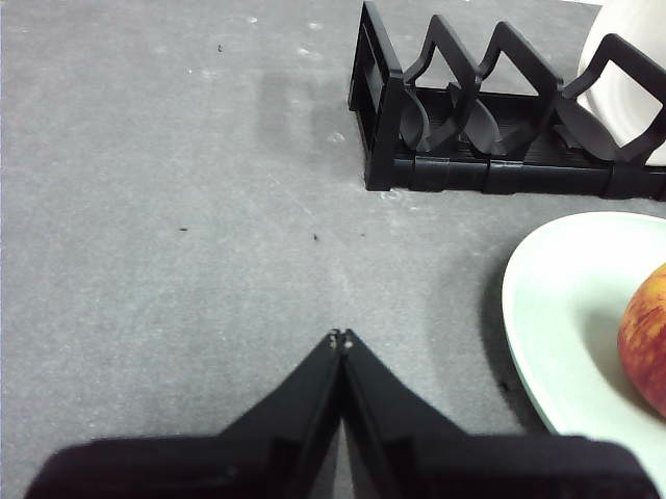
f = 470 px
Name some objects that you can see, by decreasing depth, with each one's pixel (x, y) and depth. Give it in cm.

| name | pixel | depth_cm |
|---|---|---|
| white plate | [617, 100] | 37.9 |
| black dish rack | [458, 135] | 31.0 |
| white plate | [568, 286] | 26.3 |

